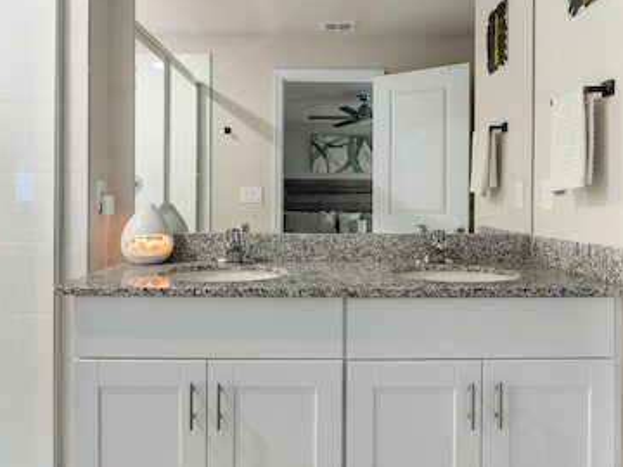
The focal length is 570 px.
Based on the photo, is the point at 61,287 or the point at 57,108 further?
the point at 57,108

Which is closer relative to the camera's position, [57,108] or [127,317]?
[127,317]

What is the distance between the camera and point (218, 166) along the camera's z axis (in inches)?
88.3

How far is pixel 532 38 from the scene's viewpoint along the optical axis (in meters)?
2.12

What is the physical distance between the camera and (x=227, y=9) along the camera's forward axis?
2.17 m

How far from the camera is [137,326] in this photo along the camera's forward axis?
1652 millimetres

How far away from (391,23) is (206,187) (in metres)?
0.98

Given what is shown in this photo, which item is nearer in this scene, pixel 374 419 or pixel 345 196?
pixel 374 419

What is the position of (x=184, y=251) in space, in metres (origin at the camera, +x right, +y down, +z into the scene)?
(-0.50, 0.07, 2.24)

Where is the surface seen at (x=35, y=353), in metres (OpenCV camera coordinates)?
(-0.98, 0.42, 2.05)

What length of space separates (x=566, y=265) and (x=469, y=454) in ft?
2.31

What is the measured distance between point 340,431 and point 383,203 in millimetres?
899

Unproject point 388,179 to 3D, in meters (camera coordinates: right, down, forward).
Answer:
(0.30, -0.22, 2.21)

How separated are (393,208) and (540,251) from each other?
564 millimetres

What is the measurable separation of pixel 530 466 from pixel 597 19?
4.41 ft

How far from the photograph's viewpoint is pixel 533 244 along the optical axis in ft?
7.11

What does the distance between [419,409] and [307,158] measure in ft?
3.37

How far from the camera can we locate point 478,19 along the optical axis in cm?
217

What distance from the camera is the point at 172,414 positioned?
167 cm

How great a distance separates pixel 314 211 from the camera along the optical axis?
2235 millimetres

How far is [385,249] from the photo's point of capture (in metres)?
2.23
